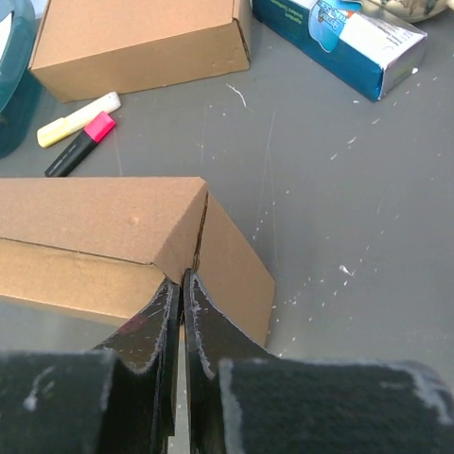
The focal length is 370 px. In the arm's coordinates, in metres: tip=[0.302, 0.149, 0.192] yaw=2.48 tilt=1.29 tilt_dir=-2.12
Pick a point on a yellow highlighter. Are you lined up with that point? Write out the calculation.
Yellow highlighter: at (63, 127)
Going straight down, the gripper lands at: (258, 329)
Gap right in the picture ≈ -0.225 m
Gap up in the picture ≈ 0.257 m
Picture right, in the arm's axes = (cos(yaw), sin(yaw)) = (cos(2.48), sin(2.48)) = (-0.789, 0.614)
Picture up, in the arm's axes = (-sin(yaw), cos(yaw)) = (-0.614, -0.789)
Move = gap right × picture right + gap up × picture up = -0.225 × (-0.789, 0.614) + 0.257 × (-0.614, -0.789) = (0.020, -0.341) m
Target = tip + move = (0.302, 0.149) + (0.020, -0.341) = (0.322, -0.192) m
Length of the move = √(0.020² + (-0.341)²) = 0.342 m
Lined up (within 0.02 m)? 0.342 ≥ 0.02, so no
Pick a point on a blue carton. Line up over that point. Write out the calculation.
Blue carton: at (373, 49)
Going straight down, the gripper lands at: (258, 329)
Gap right in the picture ≈ 0.120 m
Gap up in the picture ≈ 0.224 m
Picture right, in the arm's axes = (cos(yaw), sin(yaw)) = (cos(2.48), sin(2.48)) = (-0.789, 0.614)
Picture up, in the arm's axes = (-sin(yaw), cos(yaw)) = (-0.614, -0.789)
Move = gap right × picture right + gap up × picture up = 0.120 × (-0.789, 0.614) + 0.224 × (-0.614, -0.789) = (-0.232, -0.103) m
Target = tip + move = (0.302, 0.149) + (-0.232, -0.103) = (0.070, 0.046) m
Length of the move = √((-0.232)² + (-0.103)²) = 0.254 m
Already lined up (within 0.02 m)? 0.254 ≥ 0.02, so no
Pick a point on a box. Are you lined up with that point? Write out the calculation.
Box: at (96, 47)
Going straight down, the gripper lands at: (258, 329)
Gap right in the picture ≈ -0.151 m
Gap up in the picture ≈ 0.310 m
Picture right, in the arm's axes = (cos(yaw), sin(yaw)) = (cos(2.48), sin(2.48)) = (-0.789, 0.614)
Picture up, in the arm's axes = (-sin(yaw), cos(yaw)) = (-0.614, -0.789)
Move = gap right × picture right + gap up × picture up = -0.151 × (-0.789, 0.614) + 0.310 × (-0.614, -0.789) = (-0.071, -0.337) m
Target = tip + move = (0.302, 0.149) + (-0.071, -0.337) = (0.231, -0.188) m
Length of the move = √((-0.071)² + (-0.337)²) = 0.344 m
Lined up (within 0.02 m)? 0.344 ≥ 0.02, so no
